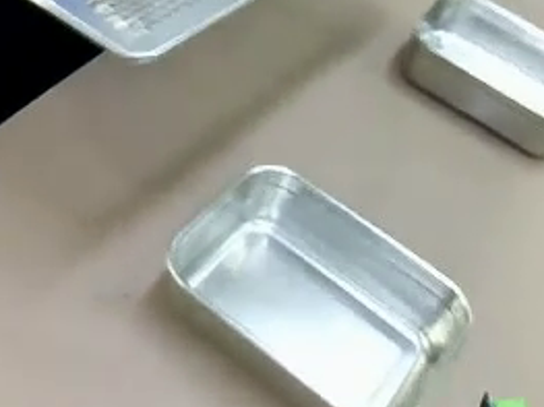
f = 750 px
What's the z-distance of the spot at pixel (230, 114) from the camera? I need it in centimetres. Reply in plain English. The range from the camera to the spot at pixel (230, 114) is 62.2 centimetres.
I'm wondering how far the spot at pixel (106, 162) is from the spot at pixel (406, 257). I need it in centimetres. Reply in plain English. The Euclidean distance from the spot at pixel (406, 257) to the spot at pixel (106, 162) measures 23.5 centimetres.
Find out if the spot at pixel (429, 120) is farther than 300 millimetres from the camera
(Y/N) Y
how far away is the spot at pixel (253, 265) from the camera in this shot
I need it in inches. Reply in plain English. The spot at pixel (253, 265) sits 21.0 inches from the camera.
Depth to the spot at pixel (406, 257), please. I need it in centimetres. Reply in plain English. The camera is separated from the spot at pixel (406, 257) by 50.8 centimetres.
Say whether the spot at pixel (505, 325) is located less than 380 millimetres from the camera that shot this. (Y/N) N
